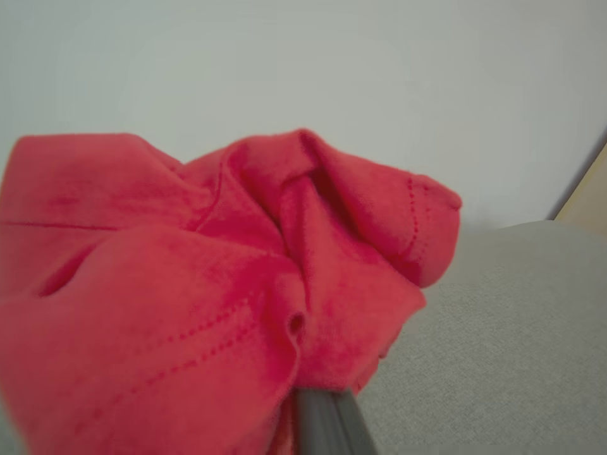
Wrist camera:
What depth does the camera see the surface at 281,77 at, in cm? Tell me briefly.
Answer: Looks like 34.8 centimeters.
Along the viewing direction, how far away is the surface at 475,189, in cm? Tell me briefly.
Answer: Estimated at 64.6 centimeters.
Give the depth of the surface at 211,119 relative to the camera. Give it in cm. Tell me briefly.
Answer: Depth: 33.3 centimeters.
